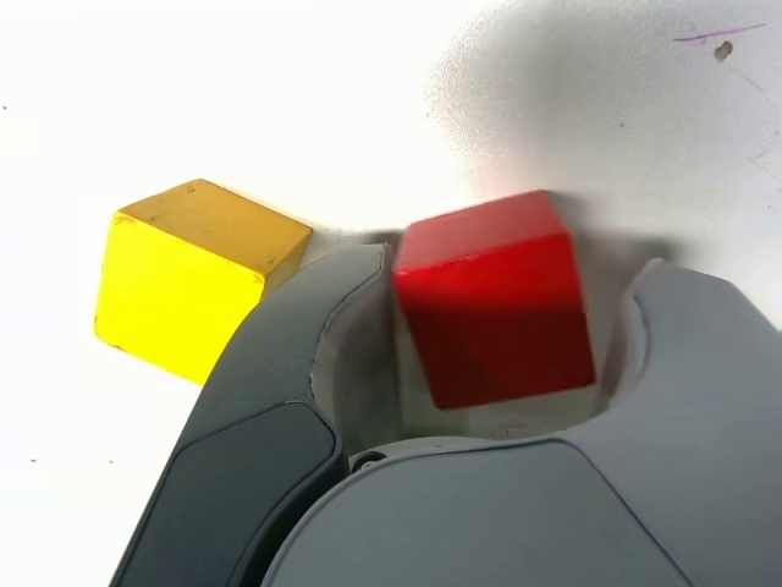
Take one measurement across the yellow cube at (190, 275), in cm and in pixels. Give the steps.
True span ≈ 5.4 cm
Edges: (151, 363), (228, 191)
Span in pixels = √((228 - 151)² + (363 - 191)²) = 188 px
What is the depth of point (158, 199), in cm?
12.5
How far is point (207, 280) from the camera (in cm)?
11.7
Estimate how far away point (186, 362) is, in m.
0.128
